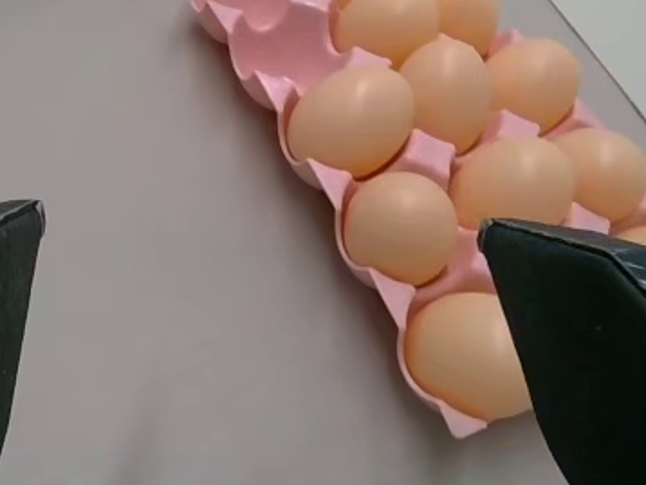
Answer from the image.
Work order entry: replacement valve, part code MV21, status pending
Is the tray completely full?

No, it isn't.

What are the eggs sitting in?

The eggs are sitting in a pink tray with molded cups.

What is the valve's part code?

MV21

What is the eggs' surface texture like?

The eggs look smooth and plain, with no obvious markings.

How far off is the spot at pixel (329, 226) from whoever took this picture? Tell me briefly.

About 0.280 m from the camera.

the carton at (269, 26) or the spot at pixel (616, 377) nearer to camera
Tell me briefly.

Should be the spot at pixel (616, 377).

